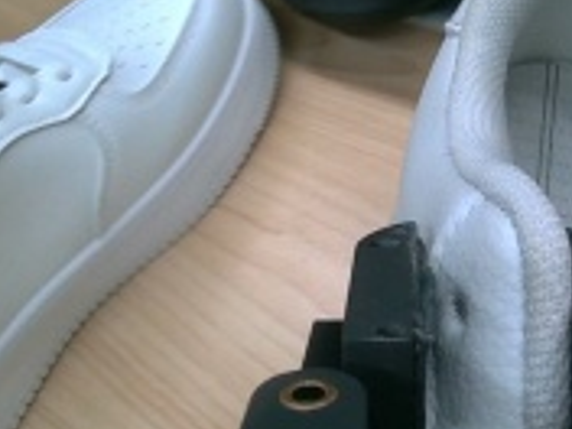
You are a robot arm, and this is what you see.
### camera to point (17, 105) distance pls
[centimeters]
25.1 cm

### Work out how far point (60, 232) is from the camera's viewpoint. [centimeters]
25.8 cm

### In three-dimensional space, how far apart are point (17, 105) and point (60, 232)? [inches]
1.7 in

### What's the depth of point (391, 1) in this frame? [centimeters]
29.3 cm

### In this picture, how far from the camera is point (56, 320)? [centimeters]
27.3 cm

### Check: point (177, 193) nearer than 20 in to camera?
yep

